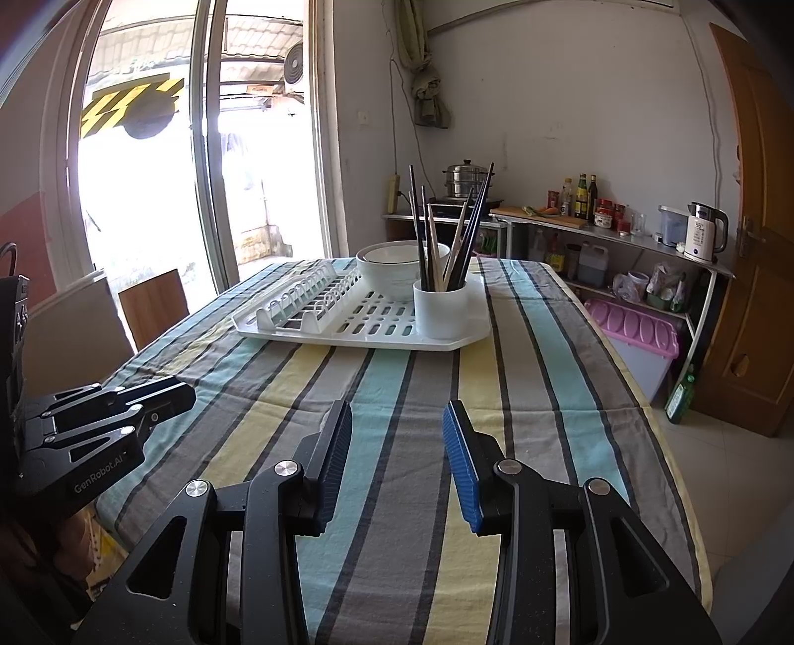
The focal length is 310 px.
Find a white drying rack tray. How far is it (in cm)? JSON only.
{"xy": [323, 305], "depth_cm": 46.4}
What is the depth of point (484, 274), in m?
0.615
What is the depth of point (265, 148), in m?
2.442
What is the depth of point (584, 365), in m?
0.319
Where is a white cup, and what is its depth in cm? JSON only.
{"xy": [442, 312], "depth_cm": 35.9}
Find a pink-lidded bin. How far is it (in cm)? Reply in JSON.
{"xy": [643, 339], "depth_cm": 101.2}
